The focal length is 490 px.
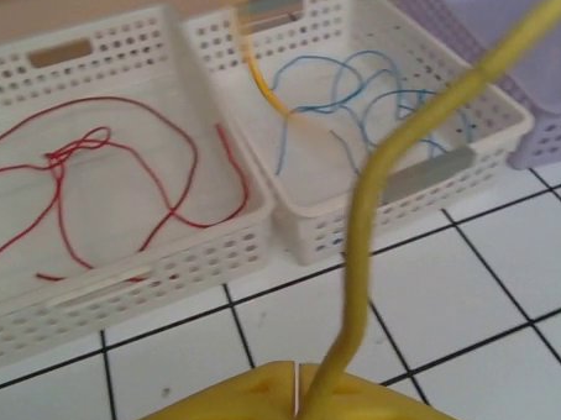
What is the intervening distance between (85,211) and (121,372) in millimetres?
165

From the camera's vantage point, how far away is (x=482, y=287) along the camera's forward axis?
0.374 metres

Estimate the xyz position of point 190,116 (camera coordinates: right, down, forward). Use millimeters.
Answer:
(-96, -100, 527)

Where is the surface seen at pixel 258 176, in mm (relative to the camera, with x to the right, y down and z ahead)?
(-15, -24, 353)

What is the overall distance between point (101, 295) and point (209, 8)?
0.433m

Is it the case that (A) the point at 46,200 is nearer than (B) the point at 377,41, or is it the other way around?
(A) the point at 46,200

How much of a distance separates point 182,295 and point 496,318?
0.236 m

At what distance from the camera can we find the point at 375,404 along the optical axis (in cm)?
7.4

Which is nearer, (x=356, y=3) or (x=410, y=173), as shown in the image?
(x=410, y=173)

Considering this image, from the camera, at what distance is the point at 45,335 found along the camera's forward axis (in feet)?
1.138

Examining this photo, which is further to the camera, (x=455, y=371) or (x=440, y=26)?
(x=440, y=26)

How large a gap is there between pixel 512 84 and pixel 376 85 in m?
0.163

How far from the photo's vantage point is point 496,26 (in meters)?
0.599

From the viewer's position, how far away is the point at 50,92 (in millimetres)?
547

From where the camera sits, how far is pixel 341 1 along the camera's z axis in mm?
553

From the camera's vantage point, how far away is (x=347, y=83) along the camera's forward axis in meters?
0.546

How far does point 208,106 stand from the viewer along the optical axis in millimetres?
464
